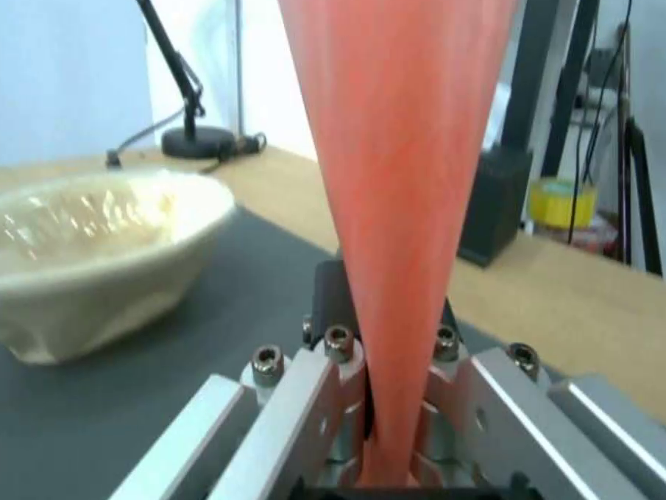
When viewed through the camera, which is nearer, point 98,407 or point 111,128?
point 98,407

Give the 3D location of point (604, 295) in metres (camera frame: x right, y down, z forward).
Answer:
(0.297, 0.038, 0.382)

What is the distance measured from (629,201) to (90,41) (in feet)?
7.88

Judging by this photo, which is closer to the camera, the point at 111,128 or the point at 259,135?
the point at 259,135

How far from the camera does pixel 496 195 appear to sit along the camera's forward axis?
39.3cm

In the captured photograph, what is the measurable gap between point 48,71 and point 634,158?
226.8 cm

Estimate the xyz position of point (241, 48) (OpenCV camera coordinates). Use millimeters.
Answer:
(-221, -364, 860)

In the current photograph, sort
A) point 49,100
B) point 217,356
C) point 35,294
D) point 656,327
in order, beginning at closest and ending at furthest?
point 35,294 < point 217,356 < point 656,327 < point 49,100

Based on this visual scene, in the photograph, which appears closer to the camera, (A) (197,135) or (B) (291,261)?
(B) (291,261)

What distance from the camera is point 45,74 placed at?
0.90 meters

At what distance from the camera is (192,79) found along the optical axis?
72.2 cm

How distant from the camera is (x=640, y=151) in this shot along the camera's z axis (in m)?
1.57

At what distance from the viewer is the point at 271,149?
790mm

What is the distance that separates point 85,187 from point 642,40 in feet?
8.57

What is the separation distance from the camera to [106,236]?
0.32 meters

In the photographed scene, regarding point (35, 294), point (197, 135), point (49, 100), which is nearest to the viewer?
point (35, 294)

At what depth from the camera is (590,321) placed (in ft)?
1.12

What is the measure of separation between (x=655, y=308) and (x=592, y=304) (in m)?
0.07

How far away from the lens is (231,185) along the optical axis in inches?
22.94

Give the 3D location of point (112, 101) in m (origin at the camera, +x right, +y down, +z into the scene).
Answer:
(-0.630, -0.318, 1.021)

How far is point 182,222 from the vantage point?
33.7cm

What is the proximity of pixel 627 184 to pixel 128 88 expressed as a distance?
2273mm

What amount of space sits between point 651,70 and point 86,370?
2.67m
